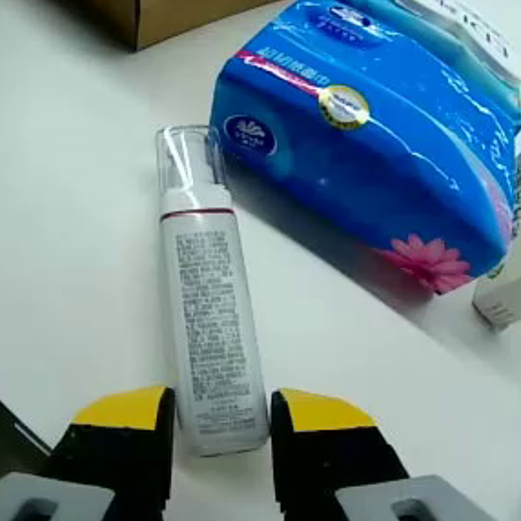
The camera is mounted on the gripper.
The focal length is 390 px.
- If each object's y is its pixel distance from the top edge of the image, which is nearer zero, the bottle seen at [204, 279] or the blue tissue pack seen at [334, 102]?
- the blue tissue pack
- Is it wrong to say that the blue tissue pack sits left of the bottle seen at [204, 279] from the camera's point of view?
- yes
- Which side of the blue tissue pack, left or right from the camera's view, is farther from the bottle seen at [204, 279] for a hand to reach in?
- right
